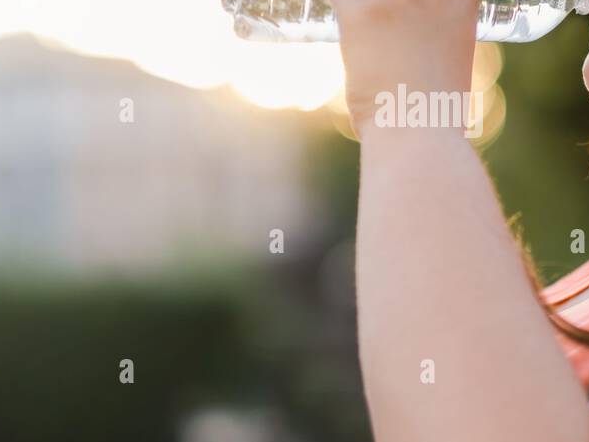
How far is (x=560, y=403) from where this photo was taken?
1308 millimetres

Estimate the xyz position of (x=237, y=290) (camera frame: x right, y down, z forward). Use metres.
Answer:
(-0.40, 0.49, 9.40)

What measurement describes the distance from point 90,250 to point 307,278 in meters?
5.25

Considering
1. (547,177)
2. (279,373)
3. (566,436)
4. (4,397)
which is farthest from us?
(279,373)

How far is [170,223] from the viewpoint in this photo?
13.0 metres

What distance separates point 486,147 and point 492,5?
487 cm

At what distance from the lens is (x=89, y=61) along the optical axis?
93.4 ft

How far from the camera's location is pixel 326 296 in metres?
15.1

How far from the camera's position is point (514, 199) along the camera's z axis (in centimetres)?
708

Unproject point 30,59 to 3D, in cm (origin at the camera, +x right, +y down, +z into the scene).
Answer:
(-589, -363, 2995)

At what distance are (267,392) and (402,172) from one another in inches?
340

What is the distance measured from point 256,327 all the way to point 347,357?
2.99 ft

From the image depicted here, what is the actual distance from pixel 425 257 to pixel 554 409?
212 mm

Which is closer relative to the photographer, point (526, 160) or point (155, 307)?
point (526, 160)

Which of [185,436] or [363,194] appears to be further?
[185,436]

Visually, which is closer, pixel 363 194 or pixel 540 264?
pixel 363 194

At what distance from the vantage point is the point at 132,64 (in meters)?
12.6

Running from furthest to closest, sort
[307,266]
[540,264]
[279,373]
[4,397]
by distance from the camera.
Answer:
[307,266] > [279,373] > [4,397] > [540,264]

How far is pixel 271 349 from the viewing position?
1022cm

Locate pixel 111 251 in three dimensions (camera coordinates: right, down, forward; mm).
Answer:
(-1509, 245, 11112)

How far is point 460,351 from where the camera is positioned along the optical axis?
1334 mm

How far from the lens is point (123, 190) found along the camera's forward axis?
29.6 m

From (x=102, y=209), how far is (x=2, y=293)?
20.3m
